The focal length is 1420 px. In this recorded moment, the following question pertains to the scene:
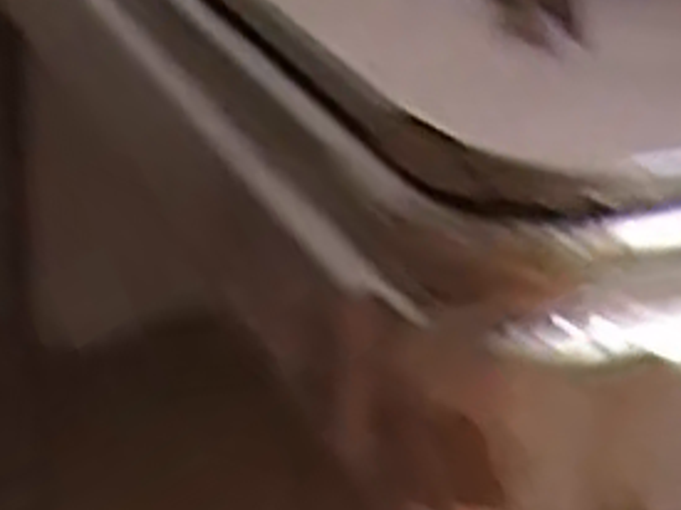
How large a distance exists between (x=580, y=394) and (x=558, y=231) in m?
0.049

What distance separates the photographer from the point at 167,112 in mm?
1573

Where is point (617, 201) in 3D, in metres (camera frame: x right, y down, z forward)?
(0.075, -0.014, 0.384)

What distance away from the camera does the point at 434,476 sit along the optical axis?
1.391ft

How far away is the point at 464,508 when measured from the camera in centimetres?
42.0

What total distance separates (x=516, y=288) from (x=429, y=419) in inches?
1.99

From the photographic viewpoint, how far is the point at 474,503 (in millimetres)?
416

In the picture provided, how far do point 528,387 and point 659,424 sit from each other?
4.3 cm

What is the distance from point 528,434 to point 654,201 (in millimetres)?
73

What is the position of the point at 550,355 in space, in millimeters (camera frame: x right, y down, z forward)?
(58, 28, 393)

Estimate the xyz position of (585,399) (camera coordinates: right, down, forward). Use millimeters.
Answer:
(68, 40, 395)

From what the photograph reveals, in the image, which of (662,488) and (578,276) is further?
(662,488)

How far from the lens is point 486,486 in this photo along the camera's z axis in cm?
41.0

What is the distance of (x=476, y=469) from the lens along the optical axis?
0.410 metres

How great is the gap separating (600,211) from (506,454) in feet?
0.242

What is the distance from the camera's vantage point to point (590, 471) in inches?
16.11

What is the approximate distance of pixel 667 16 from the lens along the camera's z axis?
992 mm

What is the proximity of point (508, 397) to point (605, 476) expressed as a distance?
1.66 inches

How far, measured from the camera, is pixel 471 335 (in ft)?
1.298
